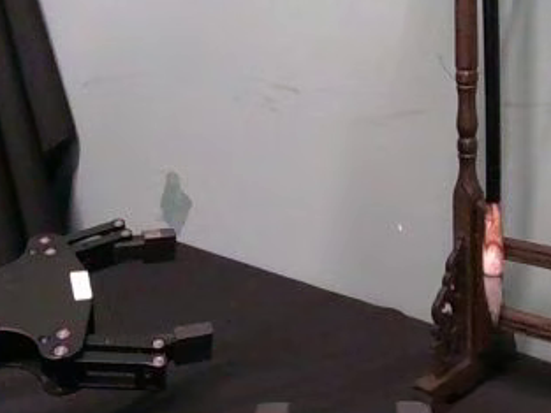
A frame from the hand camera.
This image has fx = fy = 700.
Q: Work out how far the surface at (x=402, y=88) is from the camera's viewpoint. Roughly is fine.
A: 20 inches
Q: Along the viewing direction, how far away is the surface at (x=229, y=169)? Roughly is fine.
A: 28 inches
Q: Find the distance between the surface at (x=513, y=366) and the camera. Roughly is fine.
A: 18 inches
